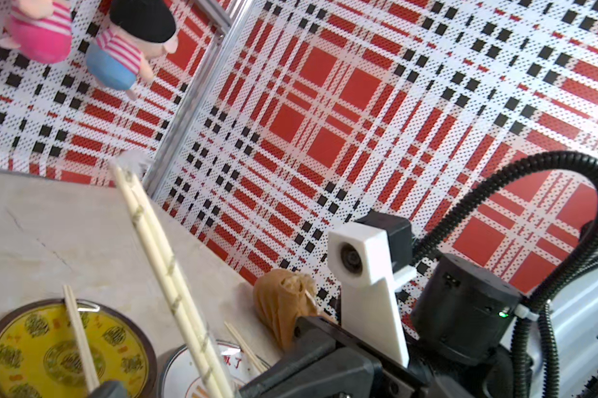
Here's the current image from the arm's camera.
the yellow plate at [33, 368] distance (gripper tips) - 30 cm
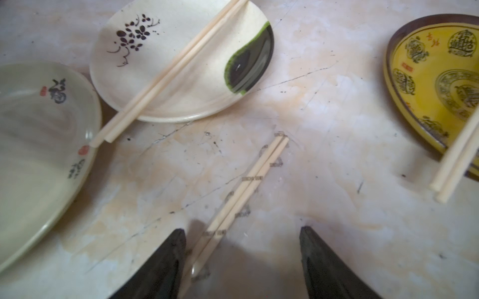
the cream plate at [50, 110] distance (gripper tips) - 18 cm
